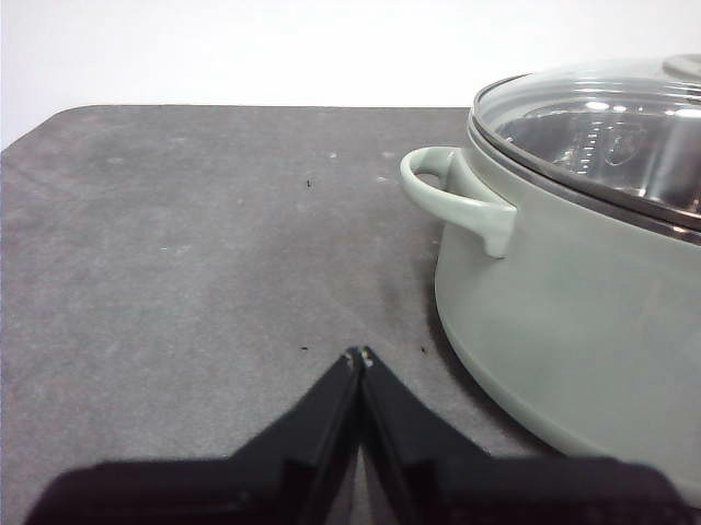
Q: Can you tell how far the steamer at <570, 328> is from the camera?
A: ~0.198 metres.
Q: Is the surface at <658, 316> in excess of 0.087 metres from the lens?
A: Yes.
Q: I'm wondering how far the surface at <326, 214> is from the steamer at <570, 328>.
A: ~0.287 metres.
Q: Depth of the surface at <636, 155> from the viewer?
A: ~0.337 metres.
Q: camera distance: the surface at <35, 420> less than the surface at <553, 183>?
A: No.
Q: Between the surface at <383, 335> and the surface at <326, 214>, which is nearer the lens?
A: The surface at <383, 335>.
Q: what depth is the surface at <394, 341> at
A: ~0.313 metres.
